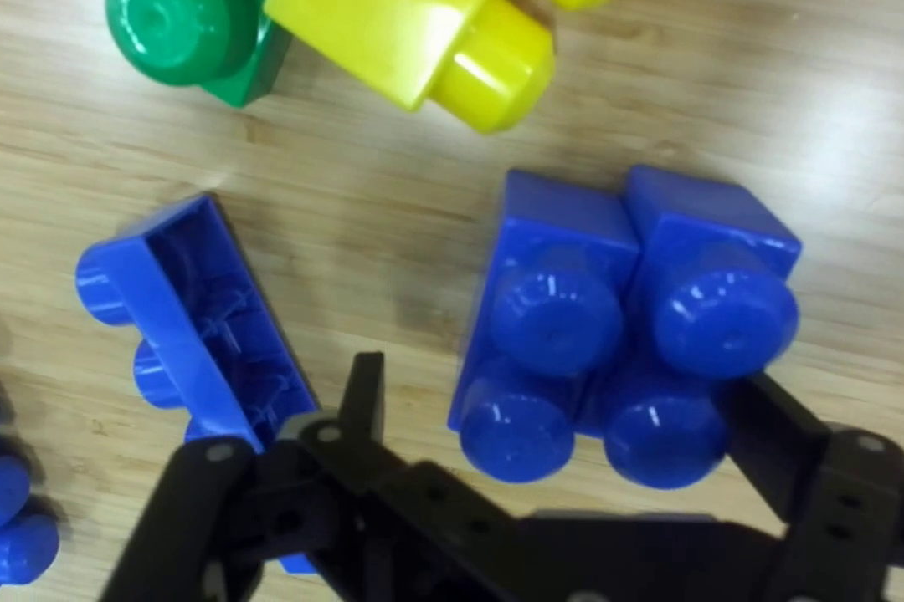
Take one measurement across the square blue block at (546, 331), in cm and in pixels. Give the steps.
Actual size ≈ 7.6 cm
Opposite edges: (511, 481), (581, 187)
Apparent size = √((581 − 511)² + (481 − 187)²) = 302 px
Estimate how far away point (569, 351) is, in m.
0.127
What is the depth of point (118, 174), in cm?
18.4
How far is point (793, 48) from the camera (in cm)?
14.7
